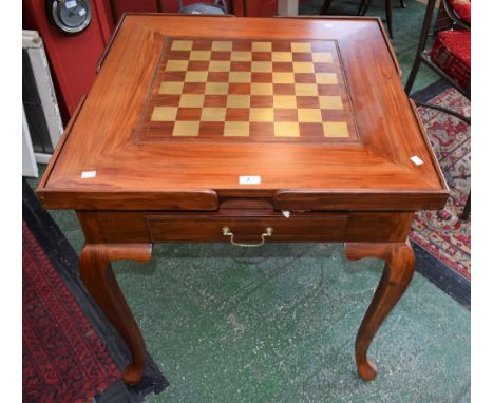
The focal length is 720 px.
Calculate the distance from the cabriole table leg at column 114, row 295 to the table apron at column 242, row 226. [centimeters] 32
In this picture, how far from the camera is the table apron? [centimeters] 136
